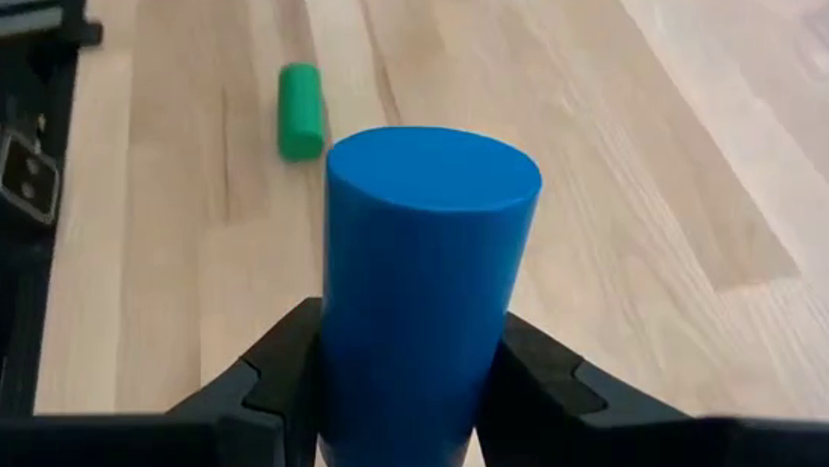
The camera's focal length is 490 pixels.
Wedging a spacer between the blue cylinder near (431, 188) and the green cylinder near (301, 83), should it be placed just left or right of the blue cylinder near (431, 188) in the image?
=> left
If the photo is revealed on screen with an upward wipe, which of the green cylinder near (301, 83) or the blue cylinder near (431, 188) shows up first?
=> the blue cylinder
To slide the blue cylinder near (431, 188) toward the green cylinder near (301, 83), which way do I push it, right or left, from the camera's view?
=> left
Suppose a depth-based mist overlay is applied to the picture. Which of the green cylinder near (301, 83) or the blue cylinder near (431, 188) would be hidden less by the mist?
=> the blue cylinder
